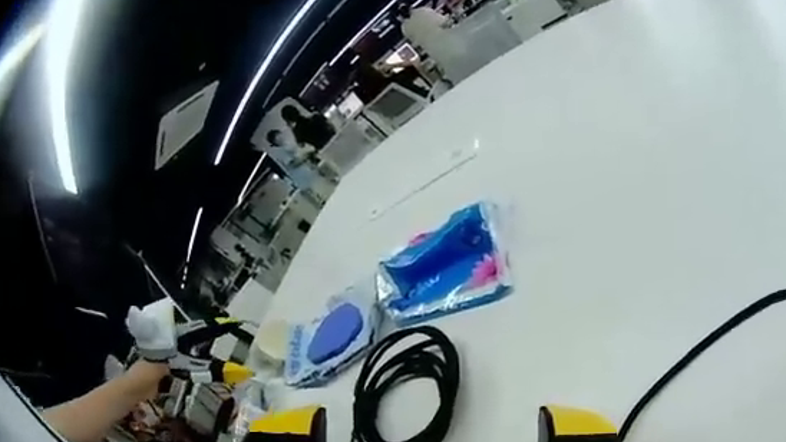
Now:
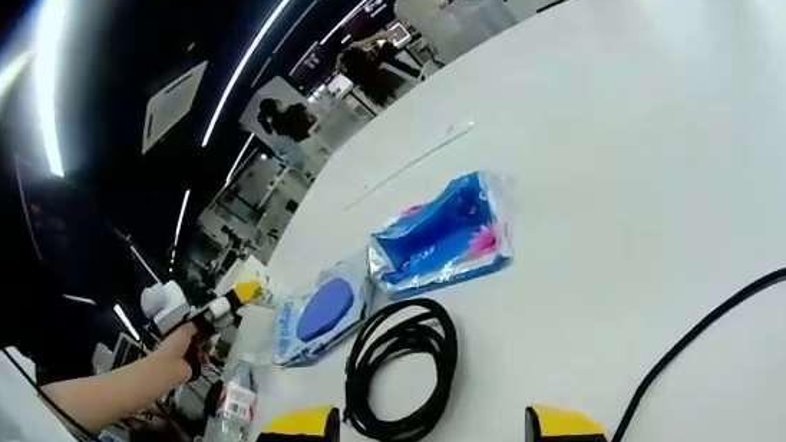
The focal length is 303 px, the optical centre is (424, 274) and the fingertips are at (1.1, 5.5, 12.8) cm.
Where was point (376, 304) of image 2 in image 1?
[384, 331]
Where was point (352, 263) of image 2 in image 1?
[360, 289]
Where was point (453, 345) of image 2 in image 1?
[456, 370]
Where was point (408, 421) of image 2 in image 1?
out of view
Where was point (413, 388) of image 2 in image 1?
[417, 411]
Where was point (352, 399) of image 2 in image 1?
[359, 420]
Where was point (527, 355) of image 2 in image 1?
[525, 380]
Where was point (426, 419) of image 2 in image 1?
[429, 441]
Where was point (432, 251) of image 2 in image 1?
[437, 280]
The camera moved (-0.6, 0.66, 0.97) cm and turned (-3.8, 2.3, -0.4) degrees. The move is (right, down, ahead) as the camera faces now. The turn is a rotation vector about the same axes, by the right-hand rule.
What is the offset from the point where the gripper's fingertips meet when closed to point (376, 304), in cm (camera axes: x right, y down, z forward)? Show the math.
Match in image 1: (384, 331)
Lens distortion: small
With the camera's turn undone = (384, 331) rotated by (3.8, -2.3, 0.4) degrees = (372, 310)
Parallax in y = 310 − 304 = 6 px, too small to triangulate
Depth by eye ≈ 29.9 cm
Right of the camera = (x − centre x) × depth / focal length = (376 − 424) × 29.9 / 303 = -4.7 cm
Down from the camera = (y − centre y) × depth / focal length = (304 − 274) × 29.9 / 303 = 3.0 cm
From the fingertips = (right, down, depth) − fingertips = (-4.7, 3.0, 29.9) − (1.1, 5.5, 12.8) = (-5.8, -2.5, 17.1) cm
Between the fingers? no
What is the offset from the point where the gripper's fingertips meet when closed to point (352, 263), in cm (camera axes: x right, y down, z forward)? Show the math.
Match in image 1: (360, 289)
Lens distortion: small
With the camera's turn undone = (360, 289) rotated by (3.8, -2.3, 0.4) degrees = (347, 268)
Parallax in x = 347 − 352 = -5 px, too small to triangulate
Depth by eye ≈ 36.1 cm
Right of the camera ≈ -8.8 cm
Down from the camera ≈ -1.4 cm
From the fingertips = (right, down, depth) − fingertips = (-8.8, -1.4, 36.1) − (1.1, 5.5, 12.8) = (-9.9, -6.9, 23.3) cm
Between the fingers? no
